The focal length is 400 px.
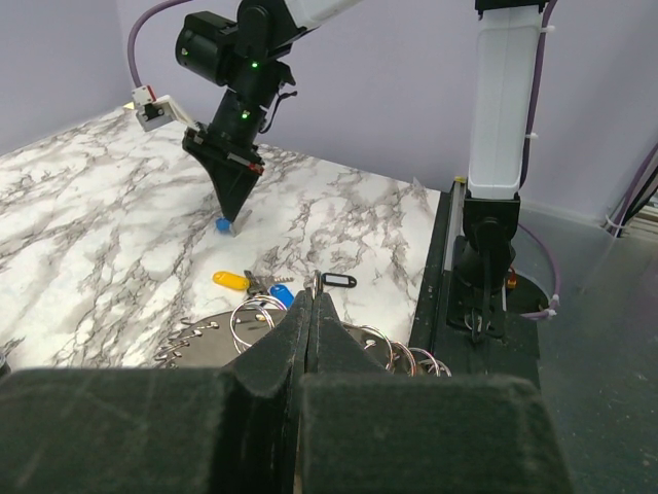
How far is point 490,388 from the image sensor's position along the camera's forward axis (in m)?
0.03

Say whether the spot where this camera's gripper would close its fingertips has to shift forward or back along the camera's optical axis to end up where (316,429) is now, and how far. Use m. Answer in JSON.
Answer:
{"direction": "back", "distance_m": 0.118}

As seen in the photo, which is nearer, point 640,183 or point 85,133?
point 640,183

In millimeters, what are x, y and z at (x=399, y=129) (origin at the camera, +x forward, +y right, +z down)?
(777, 131, -237)

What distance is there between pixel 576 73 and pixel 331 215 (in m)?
0.45

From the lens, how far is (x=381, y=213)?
2.229 feet

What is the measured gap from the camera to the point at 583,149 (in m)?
0.69

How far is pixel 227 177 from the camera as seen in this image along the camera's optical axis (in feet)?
1.71

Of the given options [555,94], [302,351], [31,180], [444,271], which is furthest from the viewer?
[555,94]

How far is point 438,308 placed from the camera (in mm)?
521

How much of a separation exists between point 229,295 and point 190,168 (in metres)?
0.33

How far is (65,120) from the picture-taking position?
0.77 m

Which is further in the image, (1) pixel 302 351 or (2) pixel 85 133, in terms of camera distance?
(2) pixel 85 133

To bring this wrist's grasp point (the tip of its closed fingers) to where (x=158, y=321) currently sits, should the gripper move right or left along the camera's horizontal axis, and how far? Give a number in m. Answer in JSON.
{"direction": "left", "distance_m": 0.185}

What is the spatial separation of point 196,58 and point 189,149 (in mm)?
108

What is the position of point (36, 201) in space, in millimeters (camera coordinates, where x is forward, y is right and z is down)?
(579, -429, -74)

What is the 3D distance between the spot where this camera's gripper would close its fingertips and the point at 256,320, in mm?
328

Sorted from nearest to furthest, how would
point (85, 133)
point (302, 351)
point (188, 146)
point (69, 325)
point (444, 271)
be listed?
point (302, 351) < point (69, 325) < point (188, 146) < point (444, 271) < point (85, 133)

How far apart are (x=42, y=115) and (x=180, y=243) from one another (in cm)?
42.5

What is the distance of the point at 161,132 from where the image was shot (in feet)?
2.65

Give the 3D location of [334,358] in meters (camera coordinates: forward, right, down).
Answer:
(0.086, 0.001, 0.023)

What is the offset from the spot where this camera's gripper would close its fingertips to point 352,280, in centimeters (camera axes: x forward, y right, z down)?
(38.7, 3.3, 1.9)

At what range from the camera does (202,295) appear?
1.583 ft

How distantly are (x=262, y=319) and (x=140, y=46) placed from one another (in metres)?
0.71

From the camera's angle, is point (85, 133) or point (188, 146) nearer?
point (188, 146)

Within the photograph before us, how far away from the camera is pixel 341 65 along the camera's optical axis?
2.428 feet

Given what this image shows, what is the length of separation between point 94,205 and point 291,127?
0.41 meters
